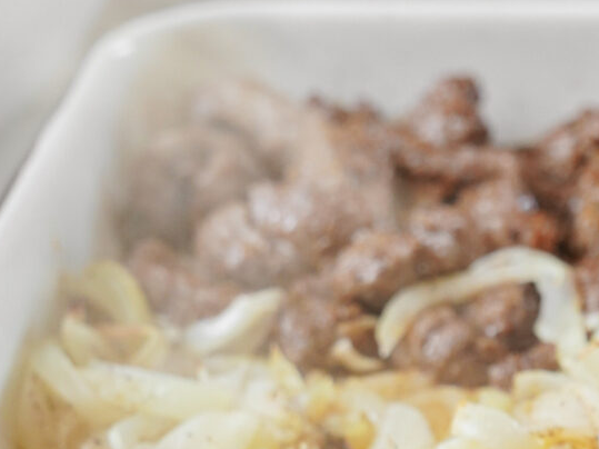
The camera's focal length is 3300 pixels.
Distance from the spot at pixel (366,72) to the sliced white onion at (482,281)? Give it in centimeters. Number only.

8.6

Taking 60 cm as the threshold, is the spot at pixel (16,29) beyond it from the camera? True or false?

true

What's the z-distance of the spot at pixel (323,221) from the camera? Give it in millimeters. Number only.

732

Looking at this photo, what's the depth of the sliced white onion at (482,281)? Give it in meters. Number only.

0.720

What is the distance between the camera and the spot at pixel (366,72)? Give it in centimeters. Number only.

78.1

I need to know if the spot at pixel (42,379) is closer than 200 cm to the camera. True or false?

true

